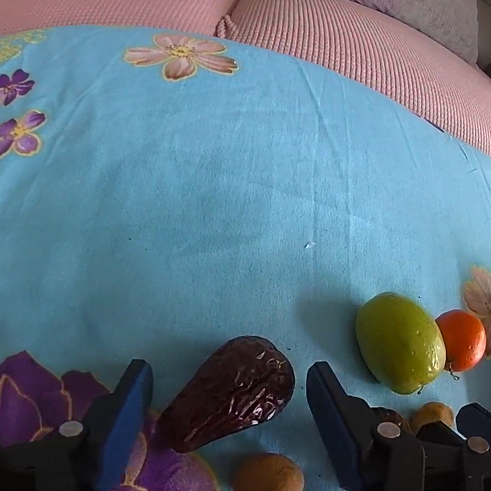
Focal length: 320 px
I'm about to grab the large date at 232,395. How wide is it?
That'd be about 0.028 m.
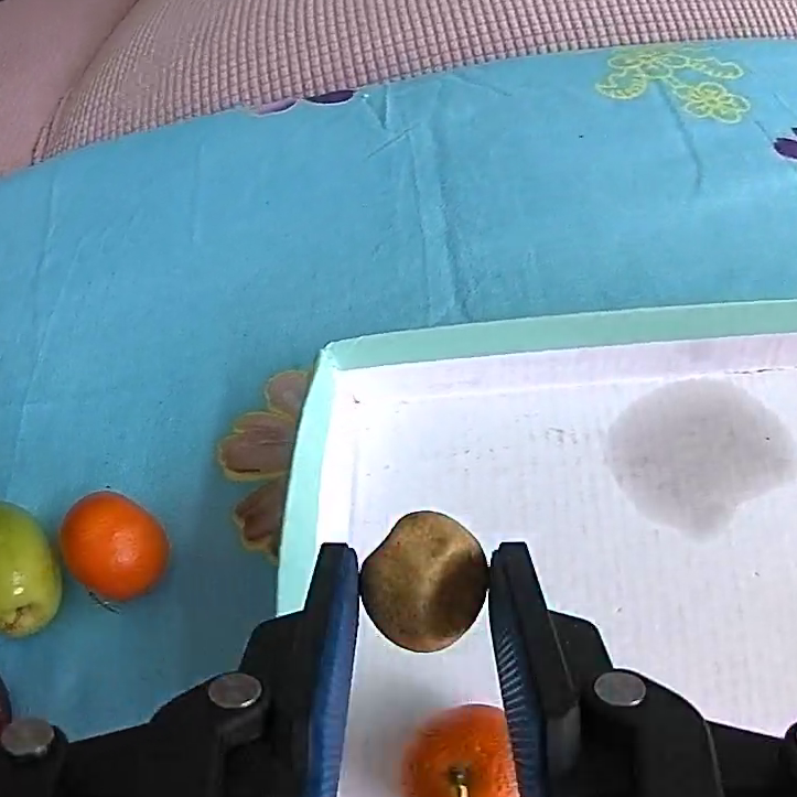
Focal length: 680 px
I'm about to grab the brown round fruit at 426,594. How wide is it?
That'd be about 0.023 m.
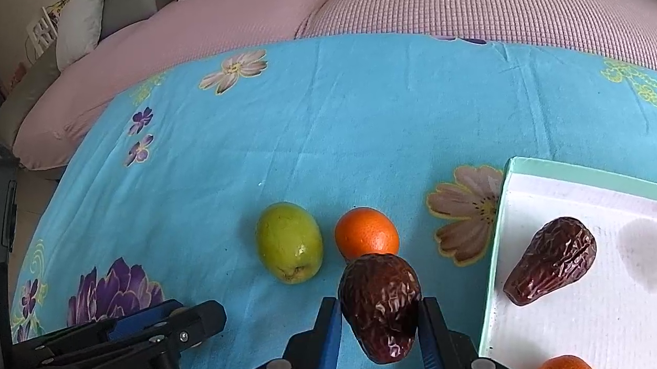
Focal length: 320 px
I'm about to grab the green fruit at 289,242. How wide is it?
That'd be about 0.038 m.
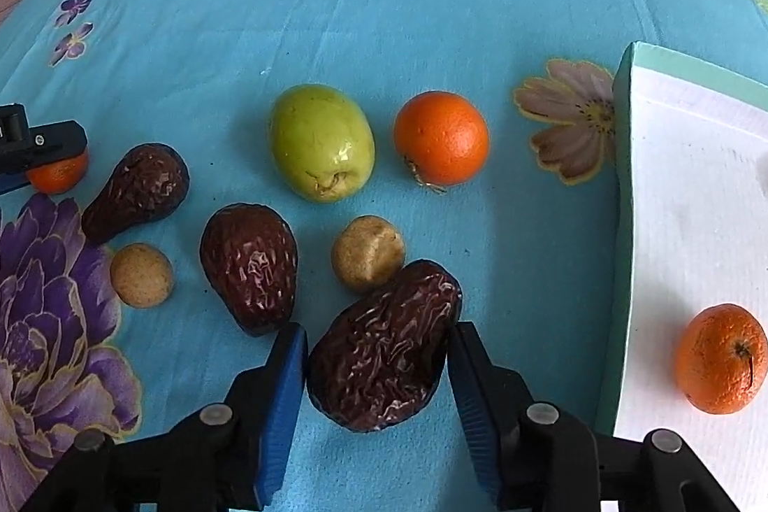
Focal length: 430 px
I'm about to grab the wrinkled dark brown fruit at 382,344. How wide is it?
That'd be about 0.035 m.
